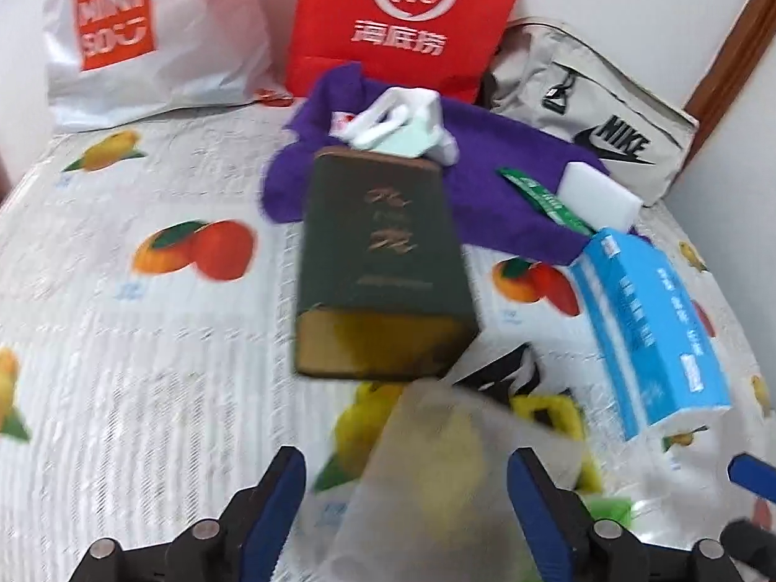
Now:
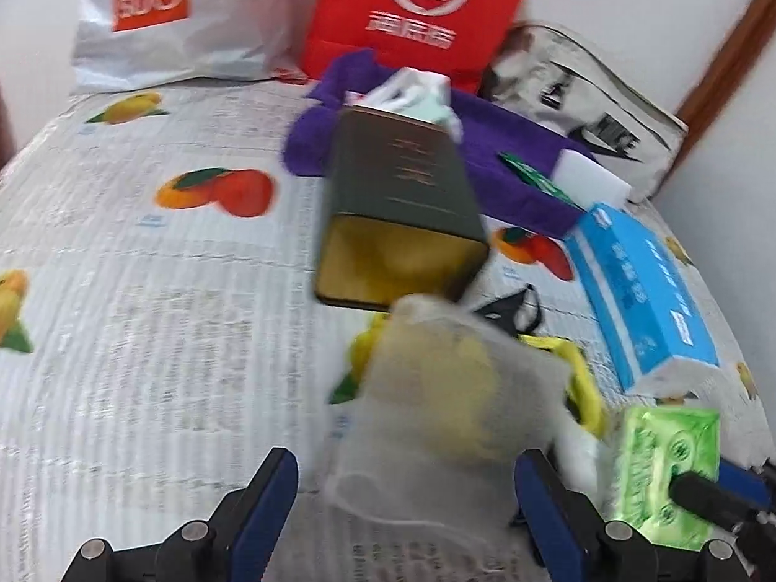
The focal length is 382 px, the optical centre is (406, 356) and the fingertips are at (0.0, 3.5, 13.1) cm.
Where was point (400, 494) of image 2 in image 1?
[389, 576]
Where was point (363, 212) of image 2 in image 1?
[334, 302]
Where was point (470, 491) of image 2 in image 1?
[458, 574]
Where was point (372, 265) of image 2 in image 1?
[351, 344]
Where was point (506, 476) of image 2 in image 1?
[491, 563]
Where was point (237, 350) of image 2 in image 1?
[222, 438]
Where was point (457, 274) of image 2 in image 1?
[447, 344]
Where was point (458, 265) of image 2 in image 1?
[444, 337]
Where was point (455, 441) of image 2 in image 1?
[443, 525]
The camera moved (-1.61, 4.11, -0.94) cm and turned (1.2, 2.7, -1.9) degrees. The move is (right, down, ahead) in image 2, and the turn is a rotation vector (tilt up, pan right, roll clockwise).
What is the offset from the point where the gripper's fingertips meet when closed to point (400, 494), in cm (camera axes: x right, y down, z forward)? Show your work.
Match in image 1: (389, 576)
Lens distortion: too large to triangulate
Depth ≈ 14.9 cm
Right of the camera ≈ -0.3 cm
Down from the camera ≈ 5.6 cm
From the fingertips = (right, down, depth) - fingertips = (-0.3, 5.6, 14.9) - (0.0, 3.5, 13.1) = (-0.3, 2.1, 1.8) cm
Would closing now pinch that exact spot? no
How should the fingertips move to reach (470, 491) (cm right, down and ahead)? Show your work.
Match in image 1: (458, 574)
Lens distortion: too large to triangulate
Depth ≈ 15.4 cm
Right of the camera ≈ 2.7 cm
Down from the camera ≈ 5.7 cm
From the fingertips = (right, down, depth) - fingertips = (2.7, 5.7, 15.4) - (0.0, 3.5, 13.1) = (2.7, 2.2, 2.3) cm
Would closing now pinch that exact spot? no
